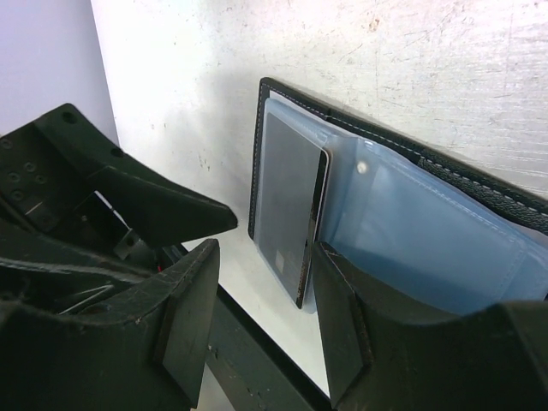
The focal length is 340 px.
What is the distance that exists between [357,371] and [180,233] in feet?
0.491

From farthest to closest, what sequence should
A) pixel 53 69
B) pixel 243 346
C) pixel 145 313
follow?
1. pixel 53 69
2. pixel 243 346
3. pixel 145 313

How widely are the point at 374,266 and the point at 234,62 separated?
0.482 ft

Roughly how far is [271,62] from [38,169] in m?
0.138

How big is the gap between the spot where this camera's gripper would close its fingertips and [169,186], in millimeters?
72

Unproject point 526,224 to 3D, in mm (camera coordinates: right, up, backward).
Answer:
(65, -5, -85)

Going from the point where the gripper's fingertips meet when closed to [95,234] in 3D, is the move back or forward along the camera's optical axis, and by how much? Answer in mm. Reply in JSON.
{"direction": "forward", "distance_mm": 50}

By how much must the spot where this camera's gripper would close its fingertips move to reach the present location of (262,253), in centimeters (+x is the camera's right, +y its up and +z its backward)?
(-0.3, -1.1, -5.5)

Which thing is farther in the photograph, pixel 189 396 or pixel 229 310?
pixel 229 310

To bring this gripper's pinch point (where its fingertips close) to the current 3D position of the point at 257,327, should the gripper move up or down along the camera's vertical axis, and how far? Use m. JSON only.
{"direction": "down", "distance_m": 0.082}

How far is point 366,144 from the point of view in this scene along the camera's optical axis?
12.2cm

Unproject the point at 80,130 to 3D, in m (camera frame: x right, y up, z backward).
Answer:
(-0.110, 0.042, -0.192)

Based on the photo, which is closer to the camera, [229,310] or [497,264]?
[497,264]

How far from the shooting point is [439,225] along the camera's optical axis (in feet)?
0.331

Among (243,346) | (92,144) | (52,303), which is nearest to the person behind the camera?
(52,303)

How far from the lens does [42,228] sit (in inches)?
6.93

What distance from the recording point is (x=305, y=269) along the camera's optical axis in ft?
0.531

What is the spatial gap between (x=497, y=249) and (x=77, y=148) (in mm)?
198

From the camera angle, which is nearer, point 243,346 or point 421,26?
point 421,26

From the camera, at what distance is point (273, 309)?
0.234 m

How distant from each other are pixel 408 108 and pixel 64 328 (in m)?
0.110

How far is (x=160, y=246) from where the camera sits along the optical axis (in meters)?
0.219

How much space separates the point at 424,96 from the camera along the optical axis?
0.106 meters

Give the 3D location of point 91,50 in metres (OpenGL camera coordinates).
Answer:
(-0.344, 0.291, -0.634)

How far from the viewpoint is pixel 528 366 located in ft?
0.104

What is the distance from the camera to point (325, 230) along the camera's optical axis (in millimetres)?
144

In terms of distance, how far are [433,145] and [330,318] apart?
0.064m
